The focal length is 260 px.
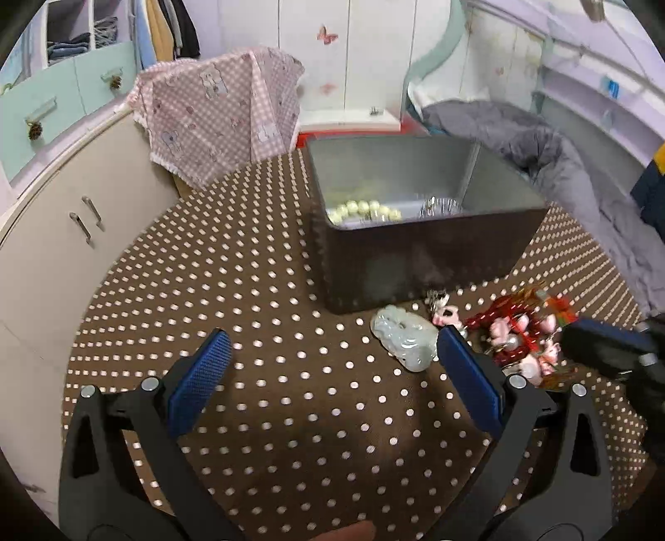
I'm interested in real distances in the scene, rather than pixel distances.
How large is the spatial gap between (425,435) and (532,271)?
15.7 centimetres

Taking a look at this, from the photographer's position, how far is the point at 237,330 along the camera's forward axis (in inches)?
5.54

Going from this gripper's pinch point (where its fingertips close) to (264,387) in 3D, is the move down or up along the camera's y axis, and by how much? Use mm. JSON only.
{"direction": "down", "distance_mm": 32}

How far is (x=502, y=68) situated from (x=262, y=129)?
1.737 meters

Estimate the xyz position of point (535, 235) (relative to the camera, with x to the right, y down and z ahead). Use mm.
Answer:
(199, -22, 196)

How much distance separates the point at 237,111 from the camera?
2.383ft

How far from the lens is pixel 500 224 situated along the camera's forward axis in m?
0.118

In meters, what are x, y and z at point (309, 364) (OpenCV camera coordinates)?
(-0.013, 0.056, 0.128)

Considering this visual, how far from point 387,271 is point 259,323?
79mm

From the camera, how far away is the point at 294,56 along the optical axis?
113.7 cm

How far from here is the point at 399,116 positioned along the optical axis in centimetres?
147.7

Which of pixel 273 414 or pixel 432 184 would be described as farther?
pixel 432 184

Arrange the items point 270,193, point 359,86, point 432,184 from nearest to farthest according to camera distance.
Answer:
point 432,184
point 270,193
point 359,86

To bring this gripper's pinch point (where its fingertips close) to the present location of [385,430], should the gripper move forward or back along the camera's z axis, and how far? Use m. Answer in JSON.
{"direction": "back", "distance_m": 0.028}

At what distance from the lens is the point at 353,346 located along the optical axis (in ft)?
0.442

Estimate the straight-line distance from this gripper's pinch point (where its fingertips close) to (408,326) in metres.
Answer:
0.042

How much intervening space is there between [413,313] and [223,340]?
0.108 metres

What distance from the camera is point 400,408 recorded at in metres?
0.110

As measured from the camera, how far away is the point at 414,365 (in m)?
0.123

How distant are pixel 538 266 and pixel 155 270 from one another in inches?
12.53

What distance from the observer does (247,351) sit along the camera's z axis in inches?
5.14

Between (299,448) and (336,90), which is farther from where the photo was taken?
(336,90)

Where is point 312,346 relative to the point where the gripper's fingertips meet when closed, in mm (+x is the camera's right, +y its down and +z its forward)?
(-11, 13, 4)

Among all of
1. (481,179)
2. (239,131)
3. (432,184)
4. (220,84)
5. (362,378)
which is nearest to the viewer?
(362,378)

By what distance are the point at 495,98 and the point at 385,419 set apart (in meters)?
2.073

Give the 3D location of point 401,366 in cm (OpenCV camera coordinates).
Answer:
(3.6, 5.8, 12.6)
